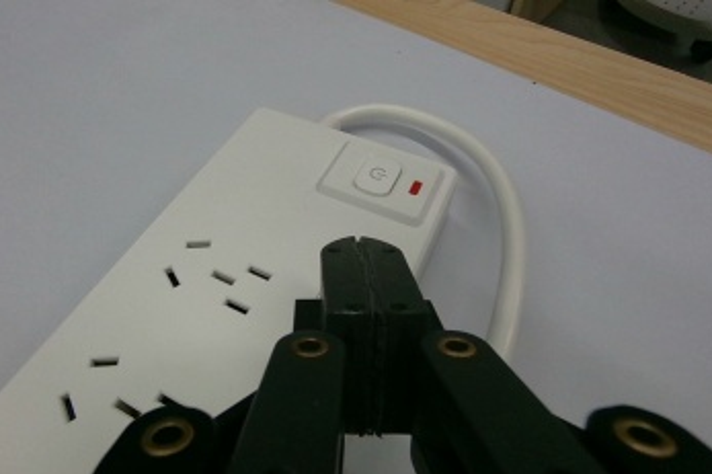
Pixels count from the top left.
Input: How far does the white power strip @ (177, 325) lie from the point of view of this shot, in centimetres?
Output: Roughly 12.7 centimetres.
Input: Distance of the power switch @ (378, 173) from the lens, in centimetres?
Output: Roughly 15.5 centimetres.
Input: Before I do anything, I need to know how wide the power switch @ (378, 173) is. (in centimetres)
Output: 1.3 centimetres
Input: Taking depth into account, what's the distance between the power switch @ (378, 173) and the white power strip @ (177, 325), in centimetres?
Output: 8.2 centimetres
